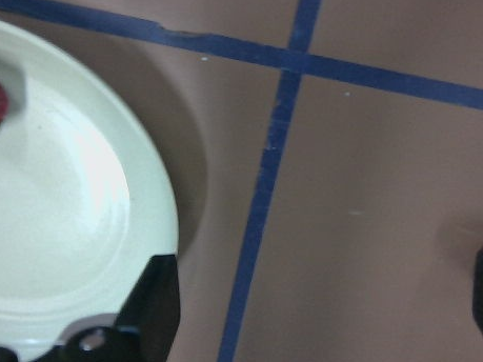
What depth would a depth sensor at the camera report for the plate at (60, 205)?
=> 24.9 centimetres.
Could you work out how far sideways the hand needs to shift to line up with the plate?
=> Left by 12.9 centimetres.
